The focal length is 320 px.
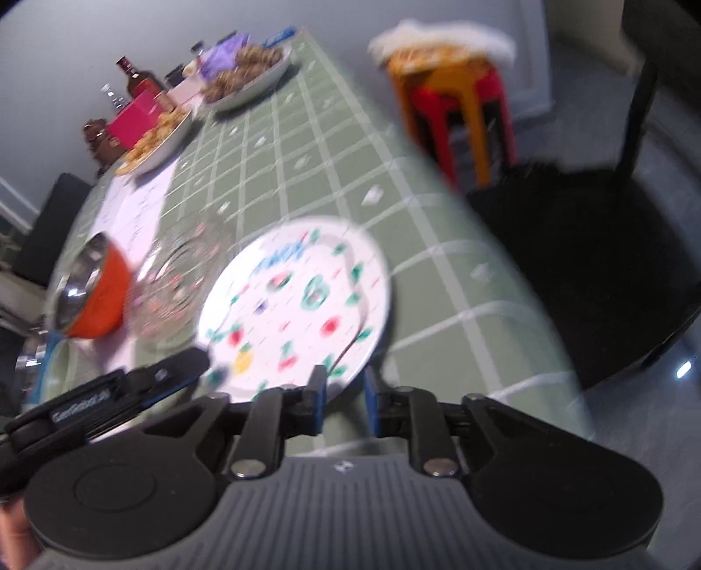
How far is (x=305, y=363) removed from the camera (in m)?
0.184

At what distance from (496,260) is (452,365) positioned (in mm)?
80

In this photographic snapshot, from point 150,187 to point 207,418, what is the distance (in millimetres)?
559

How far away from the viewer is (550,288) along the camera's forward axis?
466mm

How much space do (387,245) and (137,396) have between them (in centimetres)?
18.1

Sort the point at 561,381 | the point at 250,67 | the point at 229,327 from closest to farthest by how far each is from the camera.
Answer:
1. the point at 561,381
2. the point at 229,327
3. the point at 250,67

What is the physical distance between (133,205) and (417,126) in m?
0.788

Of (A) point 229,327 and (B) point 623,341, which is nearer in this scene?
(A) point 229,327

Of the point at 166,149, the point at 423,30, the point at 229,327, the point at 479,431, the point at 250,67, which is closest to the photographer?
the point at 479,431

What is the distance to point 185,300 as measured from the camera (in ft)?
0.939

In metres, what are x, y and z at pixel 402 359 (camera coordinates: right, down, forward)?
(0.032, 0.036, 0.181)

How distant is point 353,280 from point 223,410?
0.465 feet

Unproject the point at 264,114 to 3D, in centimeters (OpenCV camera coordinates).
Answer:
(-11.9, -26.7, 42.3)

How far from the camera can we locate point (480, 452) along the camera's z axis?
2.60 inches

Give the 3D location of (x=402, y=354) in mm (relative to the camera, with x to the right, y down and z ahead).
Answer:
(32, 34, 182)

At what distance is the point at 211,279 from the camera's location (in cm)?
28.3

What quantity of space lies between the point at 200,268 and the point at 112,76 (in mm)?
946

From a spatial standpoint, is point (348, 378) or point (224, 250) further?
point (224, 250)

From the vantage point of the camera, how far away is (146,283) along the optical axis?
0.327 metres

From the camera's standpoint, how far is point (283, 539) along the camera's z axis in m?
0.038

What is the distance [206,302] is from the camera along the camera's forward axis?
249mm

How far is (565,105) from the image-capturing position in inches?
44.71

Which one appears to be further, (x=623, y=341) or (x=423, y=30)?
(x=423, y=30)
